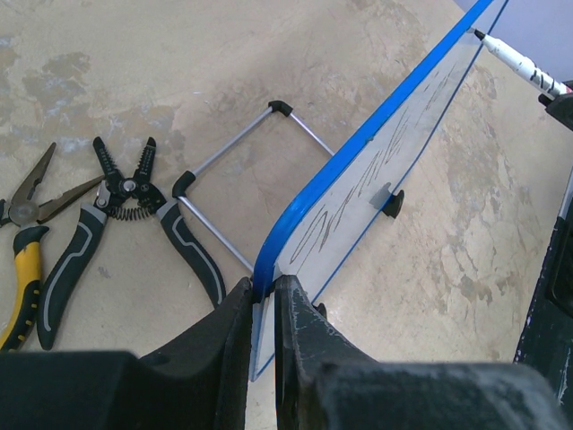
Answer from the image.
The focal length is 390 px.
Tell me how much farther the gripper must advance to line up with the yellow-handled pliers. About 10.4 cm
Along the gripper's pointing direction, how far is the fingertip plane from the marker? About 14.2 cm
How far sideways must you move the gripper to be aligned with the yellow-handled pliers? Left: 18.4 cm
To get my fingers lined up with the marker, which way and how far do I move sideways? Right: 14.2 cm
